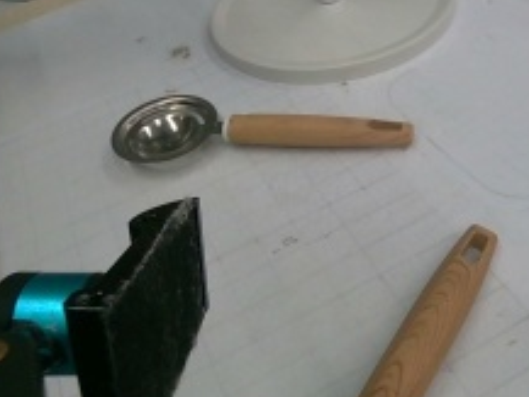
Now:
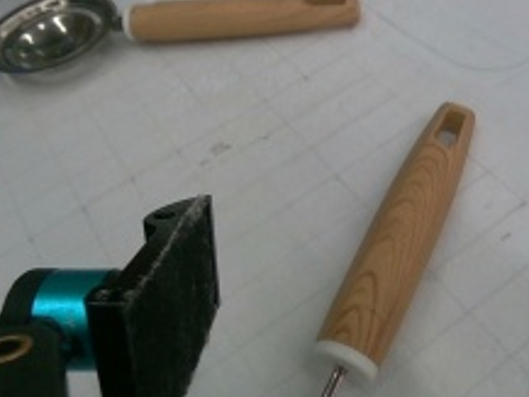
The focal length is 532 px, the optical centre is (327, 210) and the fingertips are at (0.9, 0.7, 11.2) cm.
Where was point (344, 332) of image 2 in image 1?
out of view
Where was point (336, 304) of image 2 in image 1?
[369, 383]
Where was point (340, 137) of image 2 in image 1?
[386, 242]
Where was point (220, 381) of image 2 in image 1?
out of view
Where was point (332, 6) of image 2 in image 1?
[391, 130]
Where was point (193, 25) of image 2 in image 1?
[278, 136]
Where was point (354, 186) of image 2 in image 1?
[394, 286]
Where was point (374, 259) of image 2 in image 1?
[402, 351]
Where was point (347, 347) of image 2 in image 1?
out of view
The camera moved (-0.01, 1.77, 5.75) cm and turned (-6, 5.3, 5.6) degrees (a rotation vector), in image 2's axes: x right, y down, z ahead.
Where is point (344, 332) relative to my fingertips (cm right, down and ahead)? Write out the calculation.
In image 1: out of view, so can't triangulate
Depth by eye ≈ 15.7 cm
Right of the camera = (x - centre x) · depth / focal length = (344 - 327) · 15.7 / 532 = 0.5 cm
Down from the camera = (y - centre y) · depth / focal length = (332 - 210) · 15.7 / 532 = 3.6 cm
From the fingertips = (right, down, depth) - fingertips = (0.5, 3.6, 15.7) - (0.9, 0.7, 11.2) = (-0.4, 2.9, 4.5) cm
Would closing now pinch that exact spot? no
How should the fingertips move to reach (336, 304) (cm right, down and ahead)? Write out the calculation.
In image 1: (369, 383)
Lens distortion: small, but there's too little parallax to triangulate reliably
Depth by eye ≈ 16.6 cm
Right of the camera = (x - centre x) · depth / focal length = (336 - 327) · 16.6 / 532 = 0.3 cm
Down from the camera = (y - centre y) · depth / focal length = (304 - 210) · 16.6 / 532 = 2.9 cm
From the fingertips = (right, down, depth) - fingertips = (0.3, 2.9, 16.6) - (0.9, 0.7, 11.2) = (-0.6, 2.2, 5.4) cm
Would closing now pinch that exact spot? no
